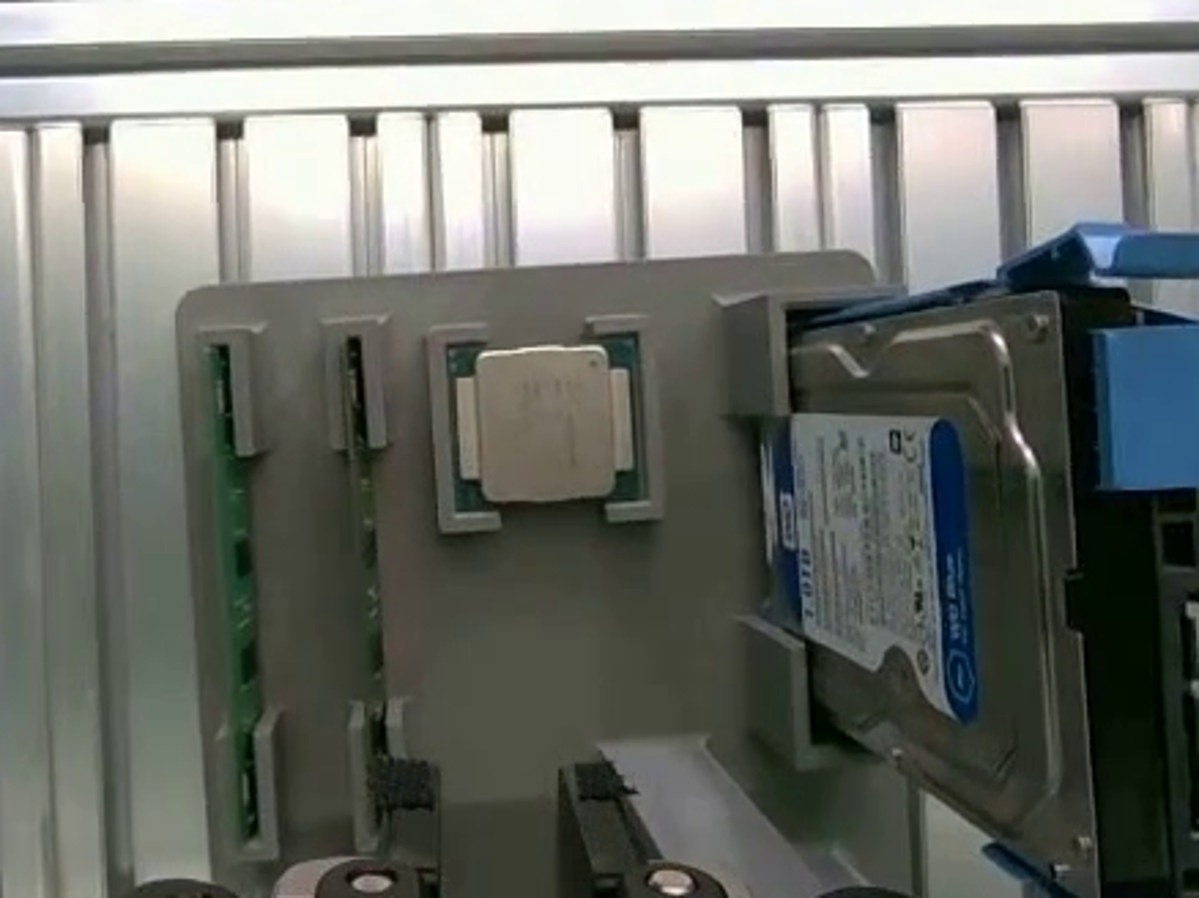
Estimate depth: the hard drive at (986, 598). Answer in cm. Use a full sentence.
The distance between the lens and the hard drive at (986, 598) is 19.6 centimeters.
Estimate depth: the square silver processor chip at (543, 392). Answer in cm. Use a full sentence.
The distance between the lens and the square silver processor chip at (543, 392) is 30.3 centimeters.
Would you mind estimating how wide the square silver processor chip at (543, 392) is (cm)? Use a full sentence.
Measured across, the square silver processor chip at (543, 392) comes to 3.7 centimeters.
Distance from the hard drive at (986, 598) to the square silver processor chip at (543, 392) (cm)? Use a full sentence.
The square silver processor chip at (543, 392) and the hard drive at (986, 598) are 13.4 centimeters apart.
